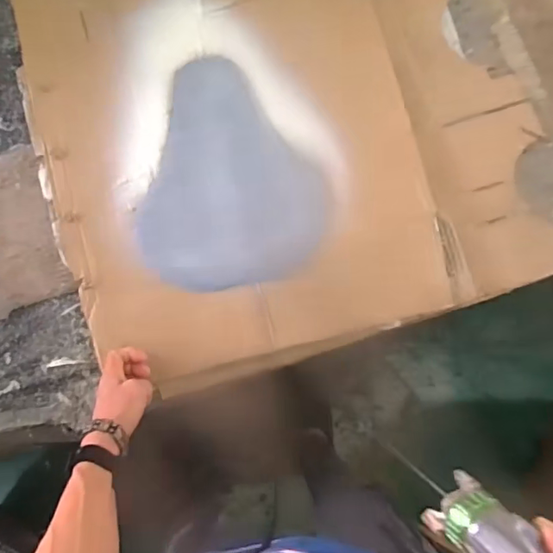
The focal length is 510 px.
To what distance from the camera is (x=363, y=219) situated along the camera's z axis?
0.700 metres

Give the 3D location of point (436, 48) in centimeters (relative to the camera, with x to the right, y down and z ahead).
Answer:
(21.8, -32.3, 76.5)

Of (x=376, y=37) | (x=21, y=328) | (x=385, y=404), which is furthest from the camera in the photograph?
(x=385, y=404)

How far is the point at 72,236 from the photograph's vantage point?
0.658 meters

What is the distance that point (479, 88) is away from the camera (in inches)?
30.17

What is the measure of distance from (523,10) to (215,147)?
20.40 inches

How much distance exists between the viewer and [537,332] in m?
1.580

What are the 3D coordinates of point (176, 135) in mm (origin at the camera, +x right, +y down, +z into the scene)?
(-142, -195, 686)

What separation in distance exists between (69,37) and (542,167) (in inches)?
27.16

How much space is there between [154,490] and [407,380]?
74.8 centimetres

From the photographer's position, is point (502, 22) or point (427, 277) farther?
point (502, 22)

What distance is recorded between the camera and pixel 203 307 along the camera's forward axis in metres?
0.680

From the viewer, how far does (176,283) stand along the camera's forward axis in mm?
672

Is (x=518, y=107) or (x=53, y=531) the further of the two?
(x=518, y=107)

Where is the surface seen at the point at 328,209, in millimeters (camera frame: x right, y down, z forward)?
(62, -90, 699)

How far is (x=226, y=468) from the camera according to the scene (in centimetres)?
135.6

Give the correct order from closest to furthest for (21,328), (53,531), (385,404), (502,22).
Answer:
(53,531)
(21,328)
(502,22)
(385,404)

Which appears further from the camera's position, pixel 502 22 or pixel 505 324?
pixel 505 324

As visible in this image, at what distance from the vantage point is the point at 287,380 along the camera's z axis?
1.425 metres

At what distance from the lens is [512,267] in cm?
74.1

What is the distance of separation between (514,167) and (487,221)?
0.086m

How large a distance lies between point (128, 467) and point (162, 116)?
0.936 metres

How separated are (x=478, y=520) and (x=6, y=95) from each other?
0.729 metres
